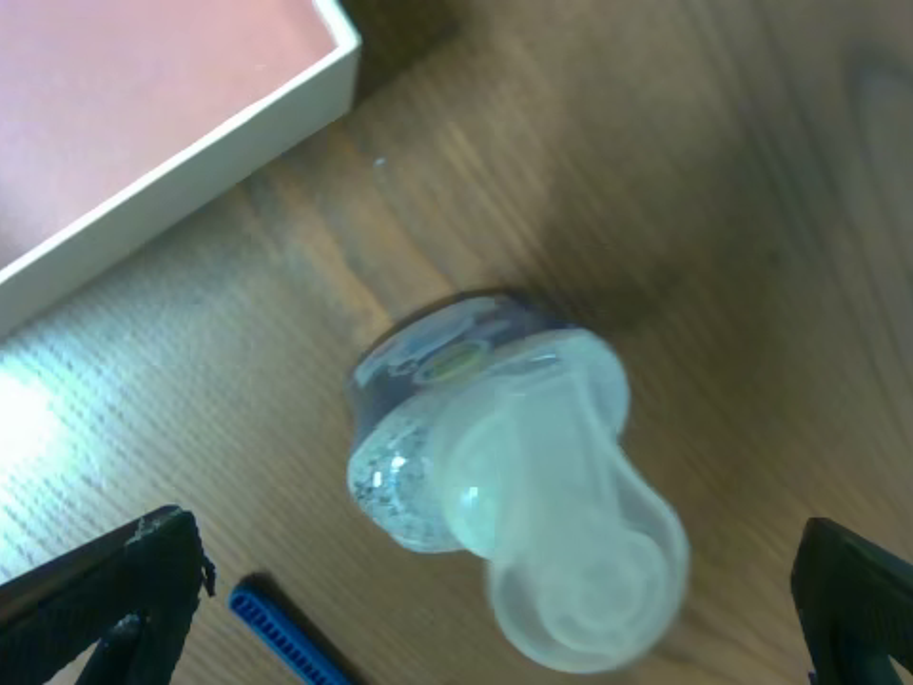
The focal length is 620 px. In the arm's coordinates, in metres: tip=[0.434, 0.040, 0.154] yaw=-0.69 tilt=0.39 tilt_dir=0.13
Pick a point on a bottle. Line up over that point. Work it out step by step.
Bottle: at (491, 474)
Spot straight below the gripper: (439, 476)
Error right in the image ~ 0.008 m
Error up in the image ~ 0.003 m
Image right, in the arm's axes = (cos(yaw), sin(yaw)) = (cos(-0.69), sin(-0.69)) = (0.771, -0.637)
Image up, in the arm's axes = (-sin(yaw), cos(yaw)) = (0.637, 0.771)
Move = error right * image right + error up * image up = 0.008 * (0.771, -0.637) + 0.003 * (0.637, 0.771) = (0.008, -0.003) m
Goal = tip + move = (0.434, 0.040) + (0.008, -0.003) = (0.442, 0.037) m
Length of the move = sqrt(0.008**2 + (-0.003)**2) = 0.009 m
Lined up before the move (within 0.02 m)? 0.009 < 0.02, so yes
